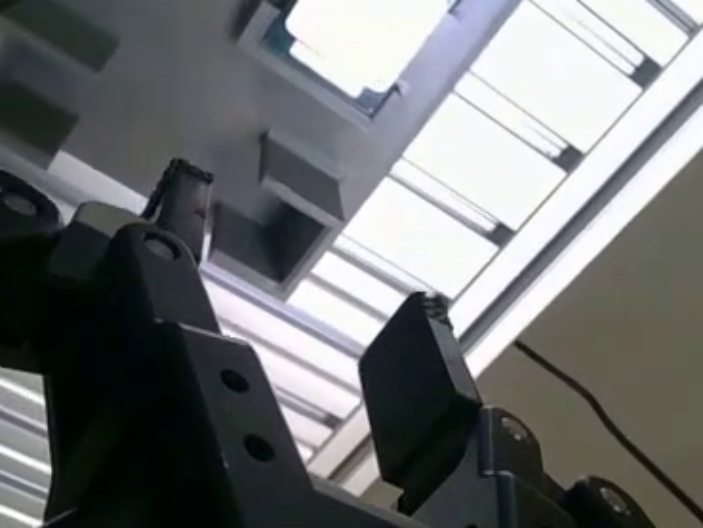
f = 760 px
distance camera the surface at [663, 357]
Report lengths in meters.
1.376
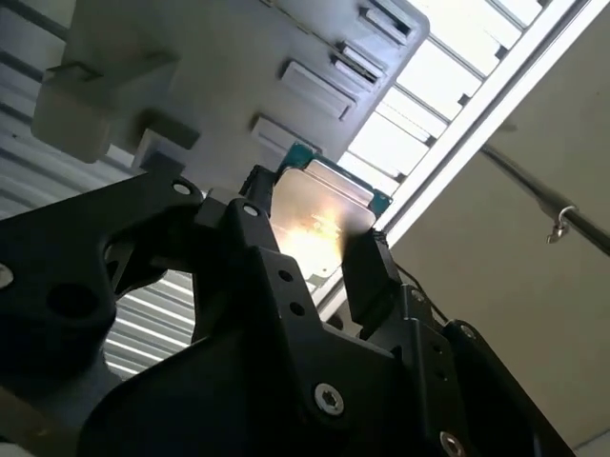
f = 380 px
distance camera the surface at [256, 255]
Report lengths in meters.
0.087
